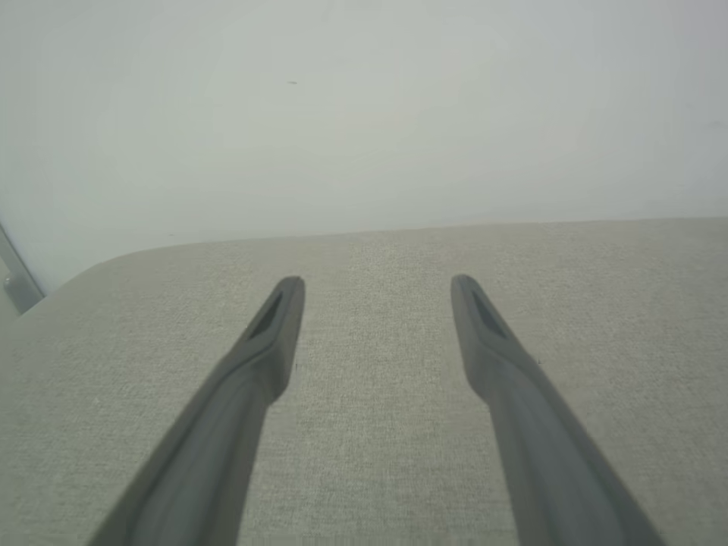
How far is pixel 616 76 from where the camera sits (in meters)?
0.50

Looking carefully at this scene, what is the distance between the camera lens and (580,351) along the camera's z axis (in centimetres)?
24.2

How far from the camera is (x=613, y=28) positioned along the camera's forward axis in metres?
0.47

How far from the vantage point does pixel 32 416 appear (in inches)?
10.27

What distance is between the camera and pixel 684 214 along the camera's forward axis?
0.59 m

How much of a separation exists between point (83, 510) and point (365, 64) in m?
0.56

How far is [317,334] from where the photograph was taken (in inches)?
11.52

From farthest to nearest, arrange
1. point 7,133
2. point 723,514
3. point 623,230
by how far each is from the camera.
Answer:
point 7,133 > point 623,230 > point 723,514

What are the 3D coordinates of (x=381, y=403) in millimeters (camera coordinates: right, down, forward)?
(11, 81, 231)

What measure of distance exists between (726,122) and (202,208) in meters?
0.88

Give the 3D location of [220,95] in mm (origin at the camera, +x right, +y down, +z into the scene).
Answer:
(-220, -273, 570)

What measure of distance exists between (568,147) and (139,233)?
0.78 m

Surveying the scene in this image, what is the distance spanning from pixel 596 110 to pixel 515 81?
13.7 cm

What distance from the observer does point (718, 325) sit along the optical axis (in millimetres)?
243

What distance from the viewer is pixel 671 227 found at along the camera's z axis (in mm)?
380

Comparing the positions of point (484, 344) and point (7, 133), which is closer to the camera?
point (484, 344)

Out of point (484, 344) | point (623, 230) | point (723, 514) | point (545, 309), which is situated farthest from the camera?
point (623, 230)

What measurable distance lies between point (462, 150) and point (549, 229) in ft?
0.76

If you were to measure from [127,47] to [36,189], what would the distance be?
1.104ft

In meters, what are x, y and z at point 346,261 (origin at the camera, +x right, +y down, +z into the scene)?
(-0.018, -0.013, 0.391)

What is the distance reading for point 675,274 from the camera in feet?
0.99

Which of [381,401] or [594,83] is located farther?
[594,83]

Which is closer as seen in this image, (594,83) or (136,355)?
(136,355)
